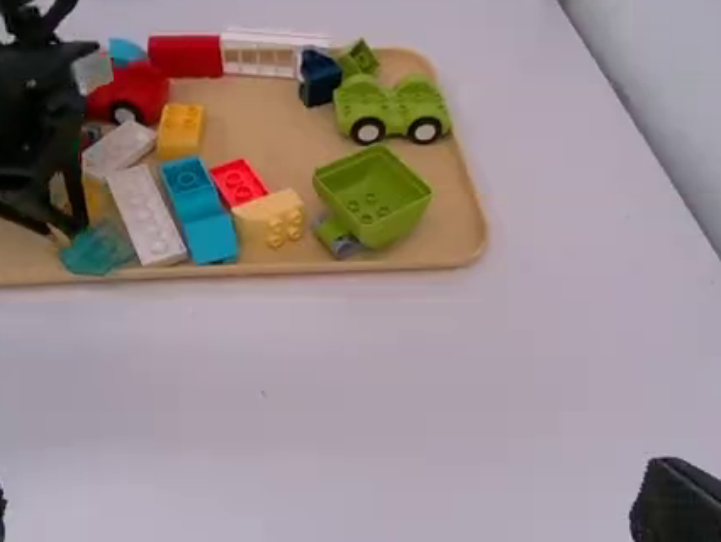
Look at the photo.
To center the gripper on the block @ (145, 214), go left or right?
left
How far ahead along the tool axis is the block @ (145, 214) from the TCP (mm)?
372 mm
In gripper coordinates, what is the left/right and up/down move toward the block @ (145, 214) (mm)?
left 127 mm, down 109 mm
